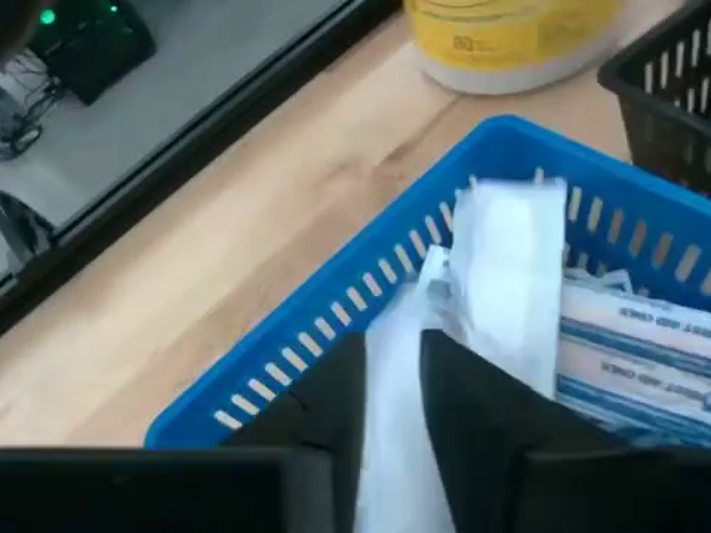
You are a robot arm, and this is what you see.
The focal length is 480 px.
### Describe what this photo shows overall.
A dark gripper reaches into a slotted plastic basket holding white packets, some with printed stripes. The basket sits on a wooden surface, with another basket and a round container nearby. Beyond the edge of the surface, some cables and a dark device can be seen on a grey area.

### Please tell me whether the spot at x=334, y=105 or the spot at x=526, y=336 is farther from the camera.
spot at x=334, y=105

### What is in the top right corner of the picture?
It is part of a black plastic basket with slotted sides.

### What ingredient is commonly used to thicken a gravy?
Flour or cornstarch

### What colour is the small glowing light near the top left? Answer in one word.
Green

